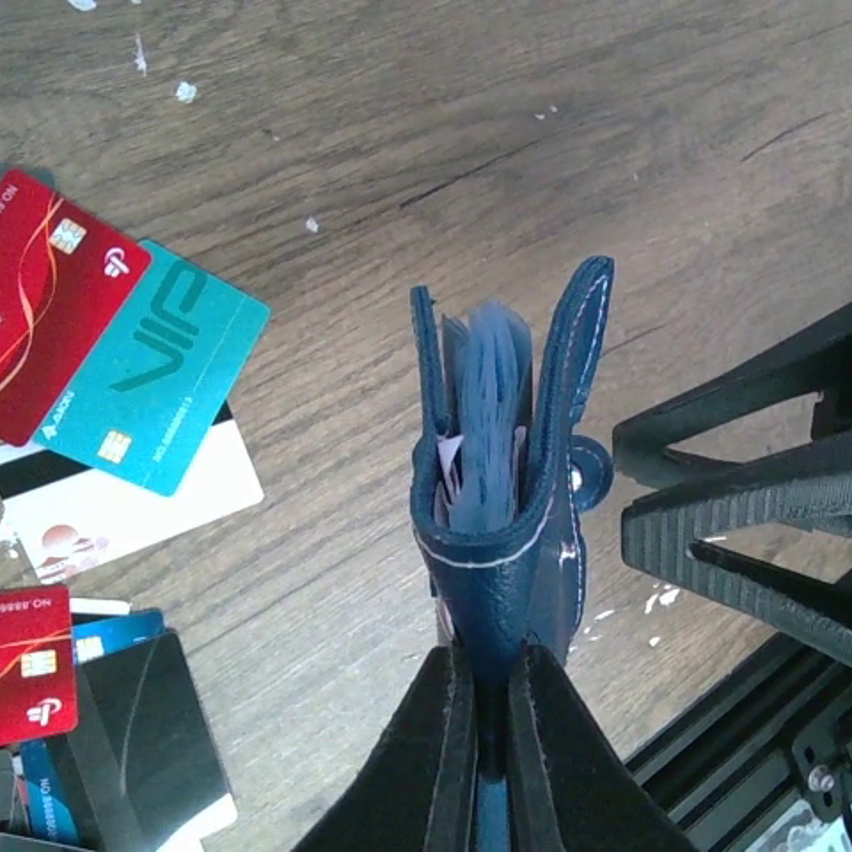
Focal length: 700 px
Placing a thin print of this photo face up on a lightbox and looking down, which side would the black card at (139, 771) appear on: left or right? Left.
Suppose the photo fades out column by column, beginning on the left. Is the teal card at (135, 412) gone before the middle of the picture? Yes.
